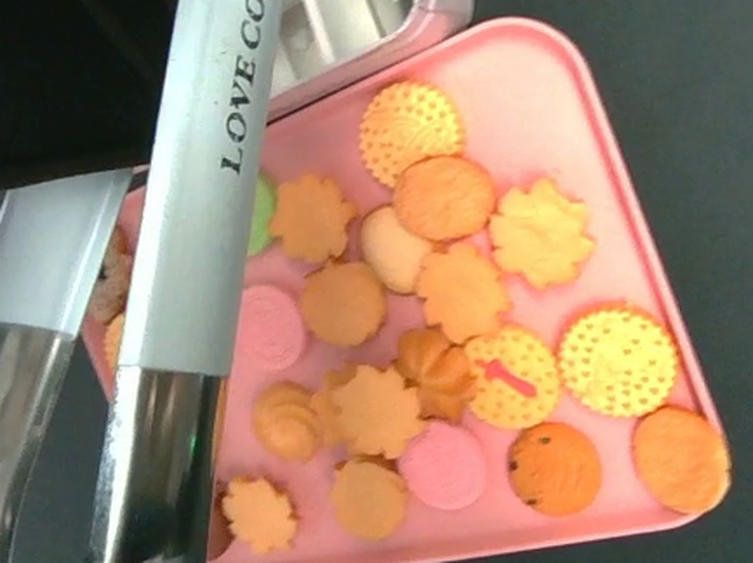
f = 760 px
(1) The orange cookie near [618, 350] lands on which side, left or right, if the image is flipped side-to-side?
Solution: left
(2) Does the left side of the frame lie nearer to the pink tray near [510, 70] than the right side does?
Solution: no
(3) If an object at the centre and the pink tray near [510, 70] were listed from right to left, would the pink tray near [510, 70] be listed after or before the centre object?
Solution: before
